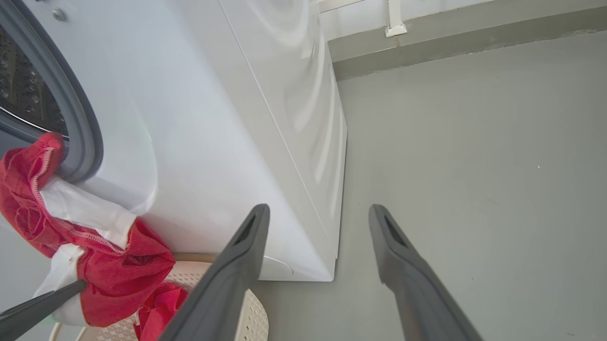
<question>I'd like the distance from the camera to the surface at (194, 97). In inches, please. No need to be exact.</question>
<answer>8</answer>
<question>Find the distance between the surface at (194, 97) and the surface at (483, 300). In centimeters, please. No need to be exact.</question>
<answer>46</answer>
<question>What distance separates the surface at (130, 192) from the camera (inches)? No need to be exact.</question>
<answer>13</answer>
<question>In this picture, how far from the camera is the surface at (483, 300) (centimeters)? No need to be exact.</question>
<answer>35</answer>
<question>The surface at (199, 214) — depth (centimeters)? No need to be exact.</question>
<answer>32</answer>
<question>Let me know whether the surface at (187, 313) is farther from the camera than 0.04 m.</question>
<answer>yes</answer>
